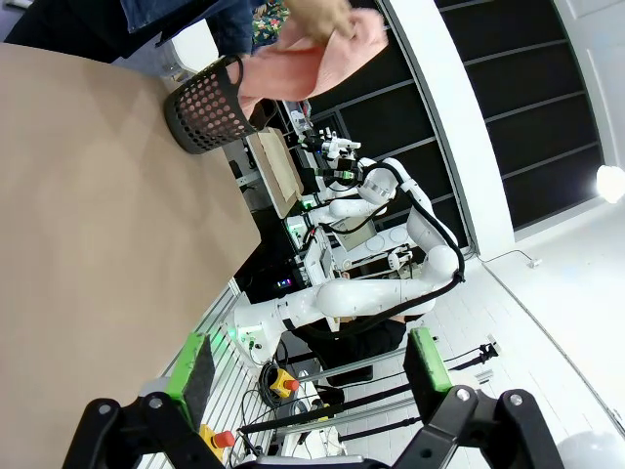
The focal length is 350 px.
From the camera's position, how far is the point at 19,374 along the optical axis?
0.879 feet

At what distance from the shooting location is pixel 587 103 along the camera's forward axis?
12.410ft

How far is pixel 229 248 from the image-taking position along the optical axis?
0.951 m

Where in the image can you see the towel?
(312, 54)

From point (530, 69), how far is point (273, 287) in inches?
173.63

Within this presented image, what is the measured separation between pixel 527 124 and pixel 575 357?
3.285 m

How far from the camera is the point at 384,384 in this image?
9.295 ft

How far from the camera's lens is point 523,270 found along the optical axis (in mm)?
3805

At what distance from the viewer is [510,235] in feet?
14.942

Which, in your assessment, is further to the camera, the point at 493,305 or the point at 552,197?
the point at 552,197

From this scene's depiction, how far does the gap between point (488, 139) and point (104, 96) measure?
15.421ft

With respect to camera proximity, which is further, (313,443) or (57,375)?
(313,443)

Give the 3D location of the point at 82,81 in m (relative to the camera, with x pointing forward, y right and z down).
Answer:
(0.517, -0.428, -0.296)

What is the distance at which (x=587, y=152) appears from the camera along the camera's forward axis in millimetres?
4026

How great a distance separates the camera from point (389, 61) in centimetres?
428.8

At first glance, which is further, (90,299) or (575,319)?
(575,319)

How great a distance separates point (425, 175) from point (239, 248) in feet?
13.982

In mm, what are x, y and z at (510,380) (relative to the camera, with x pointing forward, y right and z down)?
(2431, 1630, 1153)
